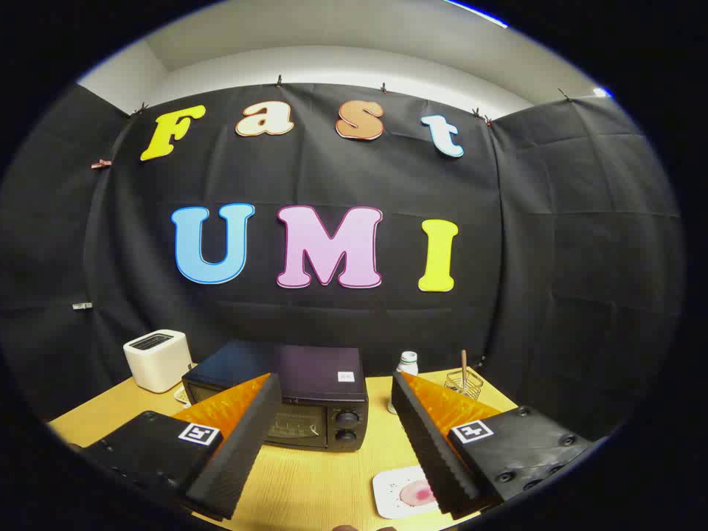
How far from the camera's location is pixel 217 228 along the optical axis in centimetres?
74.3

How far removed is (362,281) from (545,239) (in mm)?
807

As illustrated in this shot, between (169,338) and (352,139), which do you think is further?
(352,139)

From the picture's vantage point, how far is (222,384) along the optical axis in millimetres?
312

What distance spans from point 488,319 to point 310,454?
38.11 inches

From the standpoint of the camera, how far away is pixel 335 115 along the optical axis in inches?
32.80

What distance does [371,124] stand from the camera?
0.863 m

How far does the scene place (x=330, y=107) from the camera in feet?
2.718

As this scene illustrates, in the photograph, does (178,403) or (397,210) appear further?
(397,210)

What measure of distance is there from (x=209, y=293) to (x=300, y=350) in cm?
46.9

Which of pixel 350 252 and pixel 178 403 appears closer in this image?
pixel 178 403

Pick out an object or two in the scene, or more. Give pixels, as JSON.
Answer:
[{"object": "desk", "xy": [303, 487]}, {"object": "toaster oven", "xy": [285, 398]}, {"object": "plate", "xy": [388, 493]}, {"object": "food", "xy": [417, 493]}]

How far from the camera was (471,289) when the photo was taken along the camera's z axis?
94.6 centimetres

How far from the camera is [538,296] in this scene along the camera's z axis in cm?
79.3

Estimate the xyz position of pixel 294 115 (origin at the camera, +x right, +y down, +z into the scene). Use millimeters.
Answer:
(-230, -715, 791)

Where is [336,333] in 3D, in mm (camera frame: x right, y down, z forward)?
(-60, 278, 828)

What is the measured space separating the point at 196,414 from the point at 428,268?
91.0 centimetres

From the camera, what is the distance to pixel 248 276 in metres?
0.770
